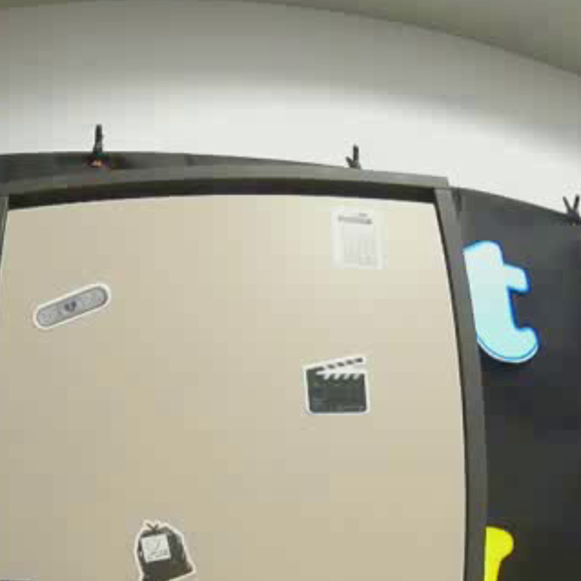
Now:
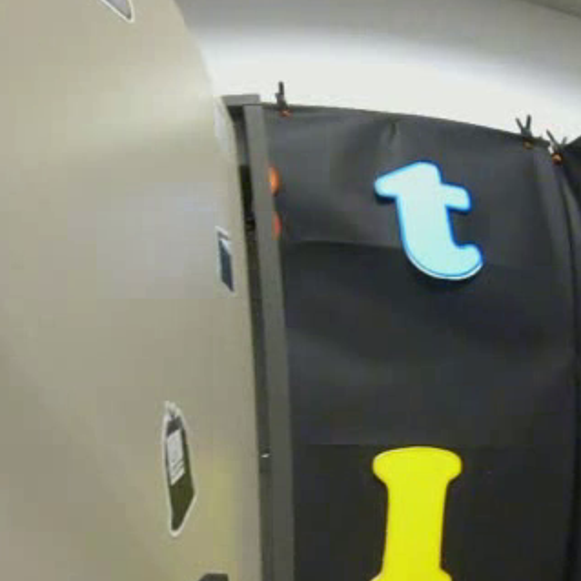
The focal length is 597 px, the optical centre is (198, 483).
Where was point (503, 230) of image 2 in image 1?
[552, 313]
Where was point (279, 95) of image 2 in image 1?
[352, 160]
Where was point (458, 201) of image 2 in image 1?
[517, 282]
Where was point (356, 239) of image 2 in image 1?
hidden
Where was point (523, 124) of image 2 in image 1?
[570, 204]
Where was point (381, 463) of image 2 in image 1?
hidden
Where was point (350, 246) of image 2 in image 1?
hidden
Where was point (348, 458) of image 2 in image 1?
hidden
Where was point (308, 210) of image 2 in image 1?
hidden
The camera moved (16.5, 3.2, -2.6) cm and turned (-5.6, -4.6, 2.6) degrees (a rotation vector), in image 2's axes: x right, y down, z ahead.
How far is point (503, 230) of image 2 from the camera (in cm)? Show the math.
Match in image 1: (552, 313)
Lens distortion: too large to triangulate
Depth ~ 80.0 cm
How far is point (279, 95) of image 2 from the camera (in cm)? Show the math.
Match in image 1: (352, 160)
Lens distortion: too large to triangulate
Depth ~ 81.1 cm
